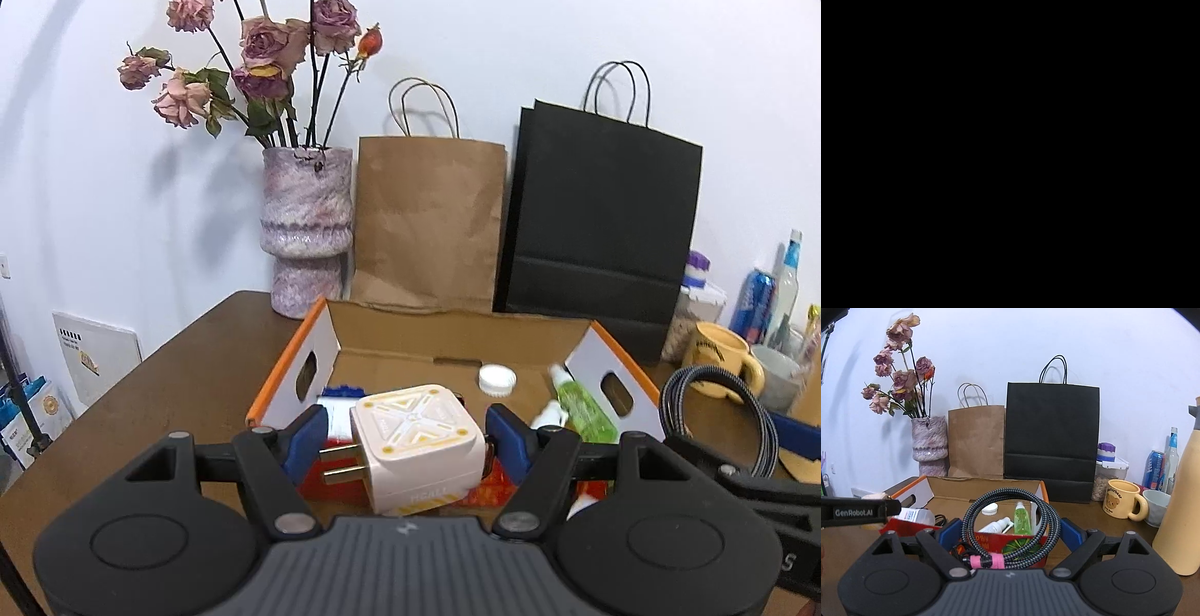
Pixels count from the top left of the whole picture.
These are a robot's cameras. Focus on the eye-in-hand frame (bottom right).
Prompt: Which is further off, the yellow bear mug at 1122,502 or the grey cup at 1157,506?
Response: The yellow bear mug sits farther back.

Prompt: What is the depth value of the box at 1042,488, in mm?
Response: It's about 386 mm away.

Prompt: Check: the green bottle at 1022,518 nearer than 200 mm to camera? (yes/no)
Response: No

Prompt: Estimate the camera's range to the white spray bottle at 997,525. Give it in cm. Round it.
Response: The camera is 33 cm from the white spray bottle at 997,525.

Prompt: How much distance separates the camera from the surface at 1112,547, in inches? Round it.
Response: It's about 3 in away.

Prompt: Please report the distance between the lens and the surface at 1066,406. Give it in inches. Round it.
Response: Close to 16 in.

